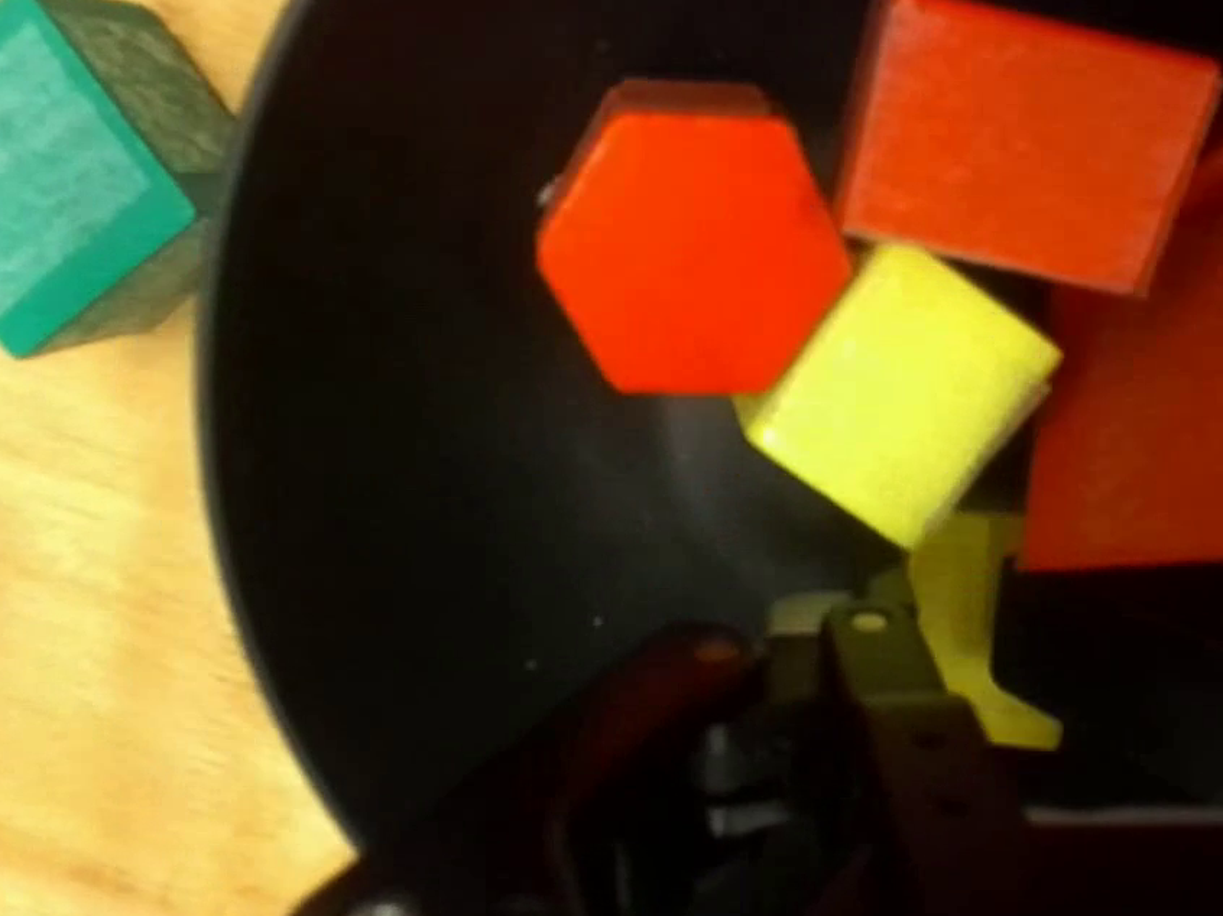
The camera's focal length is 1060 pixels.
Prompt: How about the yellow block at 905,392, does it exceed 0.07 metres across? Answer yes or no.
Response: No.

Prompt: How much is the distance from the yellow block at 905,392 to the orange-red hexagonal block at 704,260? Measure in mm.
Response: Close to 31 millimetres.

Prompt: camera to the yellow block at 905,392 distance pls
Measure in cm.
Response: Roughly 14 centimetres from the viewpoint.

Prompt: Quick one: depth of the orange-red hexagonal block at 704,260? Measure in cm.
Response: About 13 centimetres.

